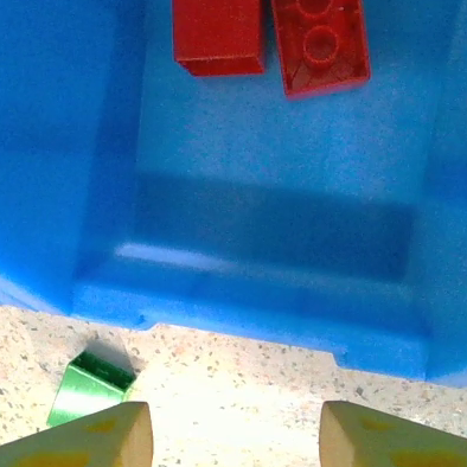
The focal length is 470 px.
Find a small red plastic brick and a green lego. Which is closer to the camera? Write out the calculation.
Small red plastic brick: at (317, 4), depth: about 17.2 cm
Green lego: at (93, 384), depth: about 22.3 cm
Depths: 17.2 < 22.3
Closer to the camera: small red plastic brick
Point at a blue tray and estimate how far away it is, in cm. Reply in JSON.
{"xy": [404, 224], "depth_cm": 19.7}
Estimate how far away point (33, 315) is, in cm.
24.0
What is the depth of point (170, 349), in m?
0.230
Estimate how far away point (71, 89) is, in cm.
14.6
